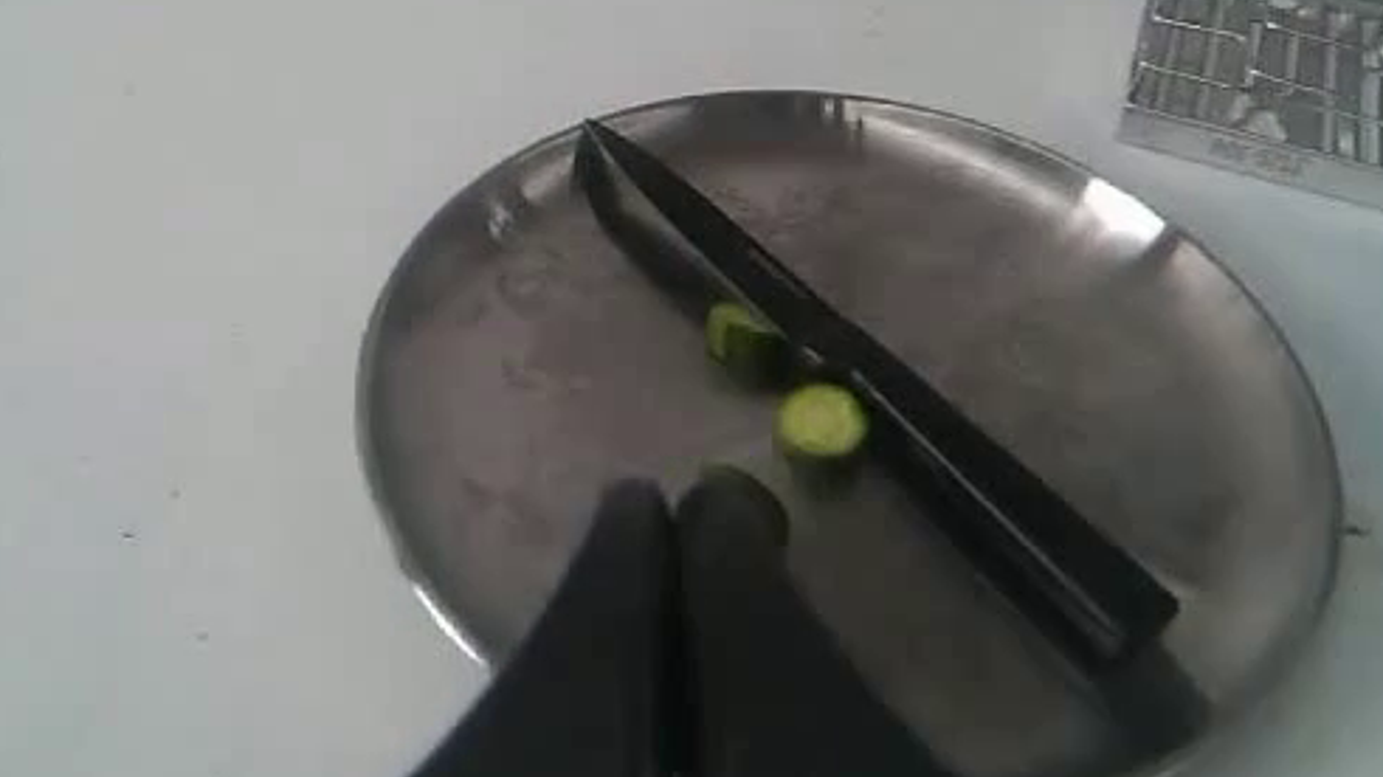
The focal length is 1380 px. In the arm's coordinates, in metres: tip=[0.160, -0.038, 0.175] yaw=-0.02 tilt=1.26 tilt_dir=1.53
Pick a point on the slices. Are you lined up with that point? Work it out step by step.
Slices: pixel (823, 426)
Where the gripper would land, going straight down: below the image
Error right in the image: about 0.056 m
Error up in the image: about 0.178 m
Image right, in the arm's axes = (cos(yaw), sin(yaw)) = (cos(-0.02), sin(-0.02)) = (1.000, -0.020)
Image up, in the arm's axes = (-sin(yaw), cos(yaw)) = (0.020, 1.000)
Move = error right * image right + error up * image up = 0.056 * (1.000, -0.020) + 0.178 * (0.020, 1.000) = (0.060, 0.177) m
Goal = tip + move = (0.160, -0.038) + (0.060, 0.177) = (0.220, 0.139) m
Distance to move = sqrt(0.060^2 + 0.177^2) = 0.187 m
Lined up (within 0.02 m)? 0.187 >= 0.02, so no
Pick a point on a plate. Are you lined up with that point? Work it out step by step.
Plate: pixel (1026, 277)
Where the gripper would land, going straight down: below the image
Error right in the image: about 0.127 m
Error up in the image: about 0.251 m
Image right, in the arm's axes = (cos(yaw), sin(yaw)) = (cos(-0.02), sin(-0.02)) = (1.000, -0.020)
Image up, in the arm's axes = (-sin(yaw), cos(yaw)) = (0.020, 1.000)
Move = error right * image right + error up * image up = 0.127 * (1.000, -0.020) + 0.251 * (0.020, 1.000) = (0.132, 0.248) m
Goal = tip + move = (0.160, -0.038) + (0.132, 0.248) = (0.292, 0.210) m
Distance to move = sqrt(0.132^2 + 0.248^2) = 0.281 m
Lined up (within 0.02 m)? 0.281 >= 0.02, so no
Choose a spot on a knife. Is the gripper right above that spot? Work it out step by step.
Knife: pixel (885, 403)
Where the gripper would land, going straight down: below the image
Error right in the image: about 0.072 m
Error up in the image: about 0.183 m
Image right, in the arm's axes = (cos(yaw), sin(yaw)) = (cos(-0.02), sin(-0.02)) = (1.000, -0.020)
Image up, in the arm's axes = (-sin(yaw), cos(yaw)) = (0.020, 1.000)
Move = error right * image right + error up * image up = 0.072 * (1.000, -0.020) + 0.183 * (0.020, 1.000) = (0.076, 0.182) m
Goal = tip + move = (0.160, -0.038) + (0.076, 0.182) = (0.236, 0.144) m
Distance to move = sqrt(0.076^2 + 0.182^2) = 0.197 m
Lined up (within 0.02 m)? 0.197 >= 0.02, so no
